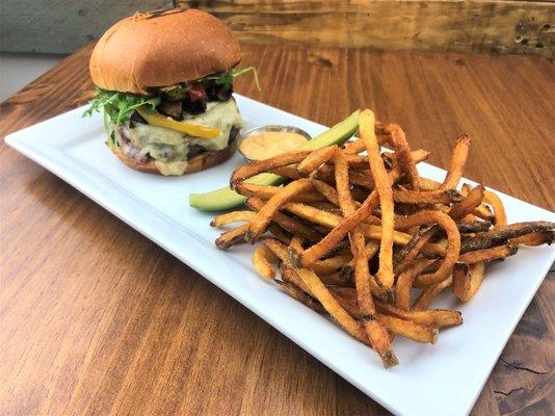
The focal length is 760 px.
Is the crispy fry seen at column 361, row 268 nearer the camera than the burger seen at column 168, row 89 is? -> Yes
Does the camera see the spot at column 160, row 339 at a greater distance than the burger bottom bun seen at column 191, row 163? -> No
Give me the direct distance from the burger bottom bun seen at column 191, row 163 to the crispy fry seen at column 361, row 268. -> Estimated: 0.204 m.
